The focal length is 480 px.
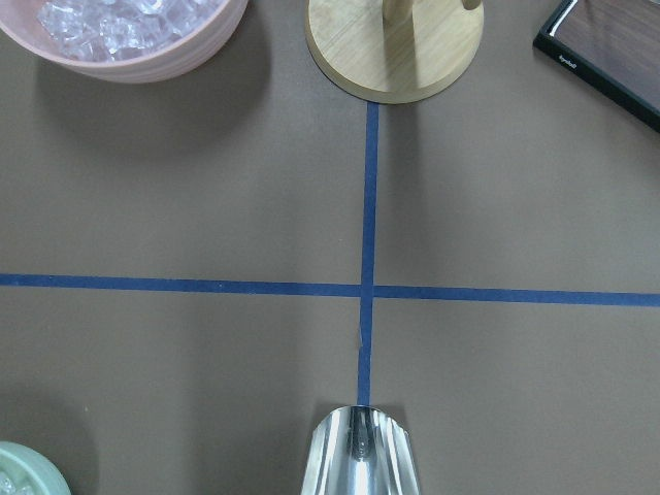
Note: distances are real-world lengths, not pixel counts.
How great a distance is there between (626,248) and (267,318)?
292mm

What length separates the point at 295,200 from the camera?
0.393 metres

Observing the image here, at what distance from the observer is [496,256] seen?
382mm

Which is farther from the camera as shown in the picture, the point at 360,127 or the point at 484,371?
the point at 360,127

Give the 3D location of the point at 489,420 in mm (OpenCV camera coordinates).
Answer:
(122, 135, 369)

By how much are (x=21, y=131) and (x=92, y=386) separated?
0.736ft

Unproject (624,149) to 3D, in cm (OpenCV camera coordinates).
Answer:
(23.9, -7.9, 38.9)

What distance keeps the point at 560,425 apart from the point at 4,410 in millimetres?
439

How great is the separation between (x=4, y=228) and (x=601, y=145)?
0.499 m

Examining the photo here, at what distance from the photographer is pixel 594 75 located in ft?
1.262

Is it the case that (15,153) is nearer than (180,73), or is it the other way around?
(180,73)

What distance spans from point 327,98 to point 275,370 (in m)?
0.228

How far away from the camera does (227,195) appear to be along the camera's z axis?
395 mm

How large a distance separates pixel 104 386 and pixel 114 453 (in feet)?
0.173

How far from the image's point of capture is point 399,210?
389mm

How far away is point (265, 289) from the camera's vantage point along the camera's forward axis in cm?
38.5

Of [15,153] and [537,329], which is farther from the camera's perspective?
[15,153]

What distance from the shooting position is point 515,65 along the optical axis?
0.399 meters

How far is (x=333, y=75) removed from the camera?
15.54 inches

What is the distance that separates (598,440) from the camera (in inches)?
14.35

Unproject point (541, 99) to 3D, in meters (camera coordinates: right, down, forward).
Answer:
(0.175, -0.121, 0.395)
